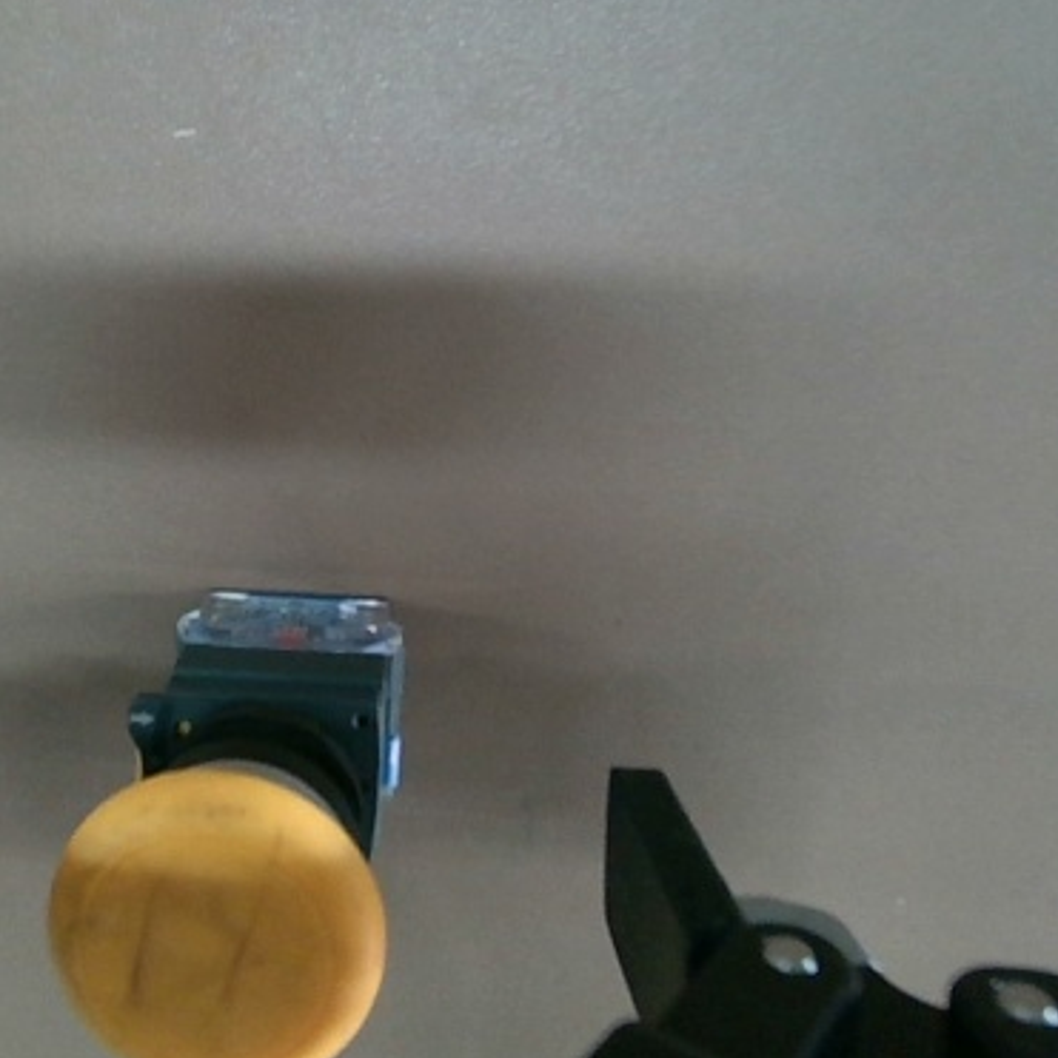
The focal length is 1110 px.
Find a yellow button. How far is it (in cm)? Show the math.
Pixel: (218, 911)
Endpoints: (49, 921), (383, 921)
Span in the image = 383 - 49 = 334 px
True span ≈ 3.8 cm
Depth = focal length · true span / span in the image = 1110 · 3.8 / 334 = 12.6 cm
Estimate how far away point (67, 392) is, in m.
0.191
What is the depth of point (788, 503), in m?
0.194
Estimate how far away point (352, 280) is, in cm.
18.8
